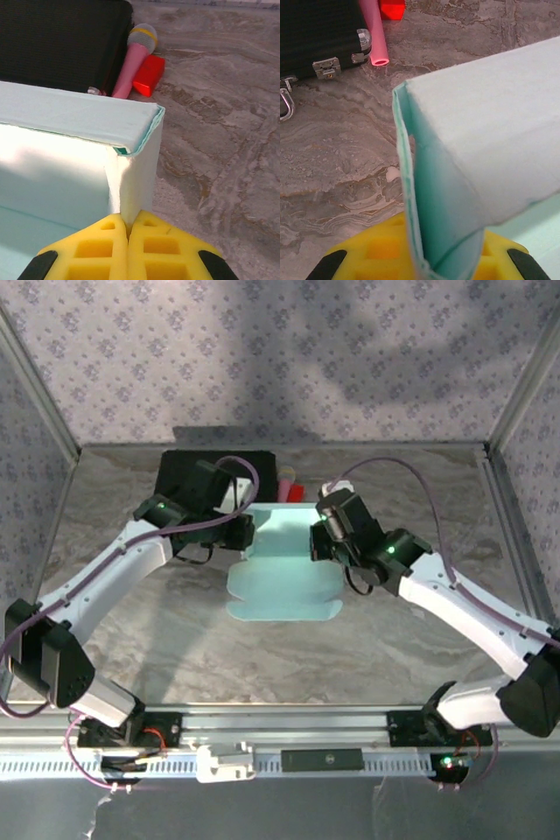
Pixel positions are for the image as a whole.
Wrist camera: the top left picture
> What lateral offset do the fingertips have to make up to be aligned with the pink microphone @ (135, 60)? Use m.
right: 0.016 meters
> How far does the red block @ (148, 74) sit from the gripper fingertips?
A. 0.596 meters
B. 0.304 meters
B. 0.304 meters
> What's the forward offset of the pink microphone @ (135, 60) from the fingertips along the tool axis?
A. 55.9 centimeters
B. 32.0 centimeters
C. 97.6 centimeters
B. 32.0 centimeters
